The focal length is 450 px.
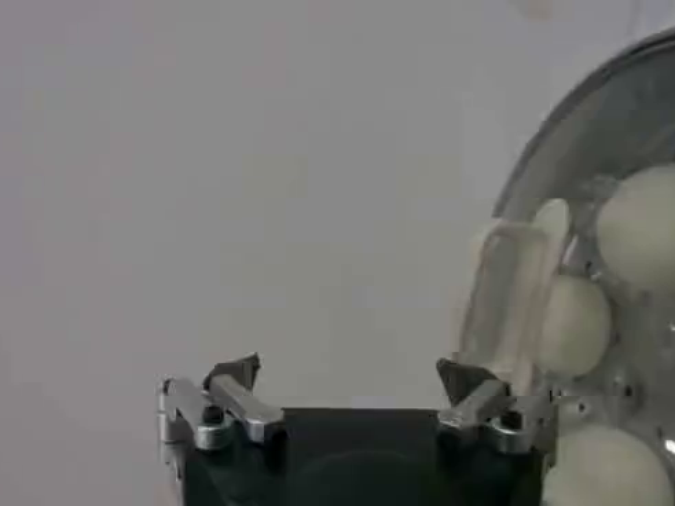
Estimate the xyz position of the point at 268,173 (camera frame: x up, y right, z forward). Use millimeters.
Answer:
(104, -91, 596)

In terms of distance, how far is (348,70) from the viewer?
0.591m

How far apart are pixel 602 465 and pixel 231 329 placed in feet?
1.512

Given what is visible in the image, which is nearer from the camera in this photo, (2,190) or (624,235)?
(624,235)

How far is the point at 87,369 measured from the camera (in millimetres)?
602

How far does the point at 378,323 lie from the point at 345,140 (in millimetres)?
250

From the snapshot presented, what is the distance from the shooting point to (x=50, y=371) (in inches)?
23.56

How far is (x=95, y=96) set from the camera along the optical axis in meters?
0.576

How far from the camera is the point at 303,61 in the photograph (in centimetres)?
58.7

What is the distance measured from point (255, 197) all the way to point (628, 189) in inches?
17.03

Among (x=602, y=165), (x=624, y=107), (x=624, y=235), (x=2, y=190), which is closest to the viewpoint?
(x=624, y=235)

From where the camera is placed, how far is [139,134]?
584mm

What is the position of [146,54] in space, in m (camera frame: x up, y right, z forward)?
(0.257, -0.247, 0.577)

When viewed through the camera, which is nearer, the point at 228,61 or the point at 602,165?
the point at 602,165

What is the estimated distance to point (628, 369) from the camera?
0.975 ft

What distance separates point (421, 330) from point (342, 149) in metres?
0.268

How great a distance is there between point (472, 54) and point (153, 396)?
0.627m

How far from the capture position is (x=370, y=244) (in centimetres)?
61.3

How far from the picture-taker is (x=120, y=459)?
0.618m

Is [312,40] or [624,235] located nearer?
[624,235]

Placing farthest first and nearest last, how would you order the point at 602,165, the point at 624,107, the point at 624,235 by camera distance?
the point at 602,165 > the point at 624,107 > the point at 624,235

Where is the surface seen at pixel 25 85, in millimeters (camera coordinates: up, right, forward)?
(215, -401, 569)

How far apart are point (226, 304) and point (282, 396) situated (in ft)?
0.490
